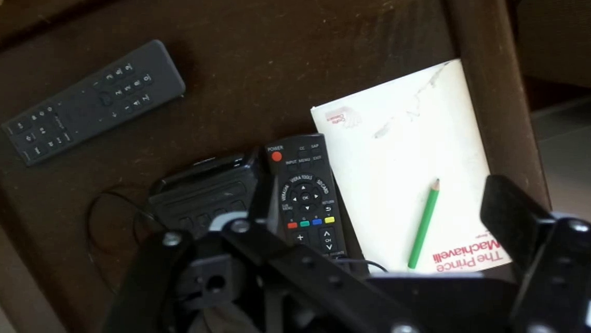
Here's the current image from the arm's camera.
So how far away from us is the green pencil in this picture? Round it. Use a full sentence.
The green pencil lies at roughly 33 cm from the camera.
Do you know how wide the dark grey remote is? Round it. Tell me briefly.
Width-wise, the dark grey remote comes in at 4 cm.
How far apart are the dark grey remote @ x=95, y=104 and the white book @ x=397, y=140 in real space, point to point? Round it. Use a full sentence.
The distance of the dark grey remote from the white book is about 25 cm.
